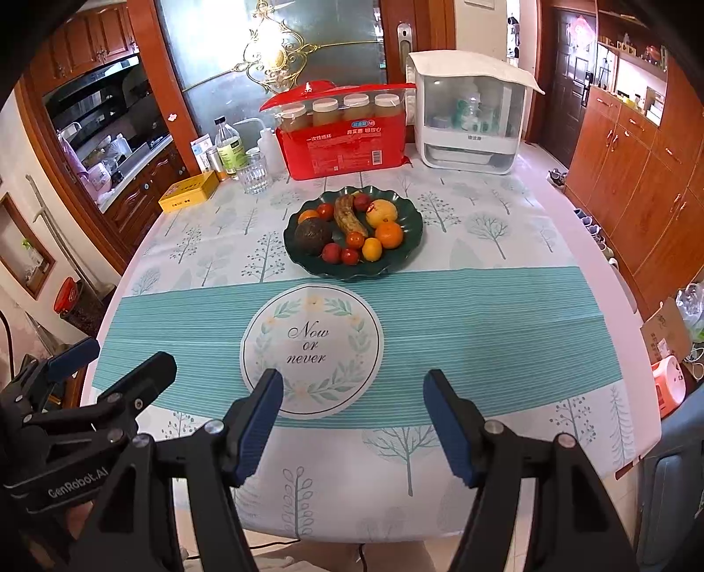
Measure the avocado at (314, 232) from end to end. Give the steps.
True span: about 5.7 cm
Endpoints: (301, 249), (324, 222)
Span in pixels = sqrt((324 - 301)^2 + (249 - 222)^2) = 35 px
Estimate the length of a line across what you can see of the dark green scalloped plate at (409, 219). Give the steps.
True span: about 24.0 cm
Endpoints: (284, 241), (422, 224)
Span in pixels = sqrt((422 - 284)^2 + (241 - 224)^2) = 139 px
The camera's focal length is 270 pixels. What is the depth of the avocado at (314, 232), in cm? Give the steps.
Depth = focal length * true span / span in pixels = 270 * 5.7 / 35 = 44.0 cm
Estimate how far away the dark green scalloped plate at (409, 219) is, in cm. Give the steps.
Depth = focal length * true span / span in pixels = 270 * 24.0 / 139 = 46.6 cm
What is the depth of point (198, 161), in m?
0.660
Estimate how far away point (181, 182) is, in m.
0.655
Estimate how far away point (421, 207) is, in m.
0.498
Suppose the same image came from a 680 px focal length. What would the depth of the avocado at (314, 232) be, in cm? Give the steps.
Depth = focal length * true span / span in pixels = 680 * 5.7 / 35 = 110.7 cm
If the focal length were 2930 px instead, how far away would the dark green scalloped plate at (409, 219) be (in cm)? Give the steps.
Depth = focal length * true span / span in pixels = 2930 * 24.0 / 139 = 505.9 cm
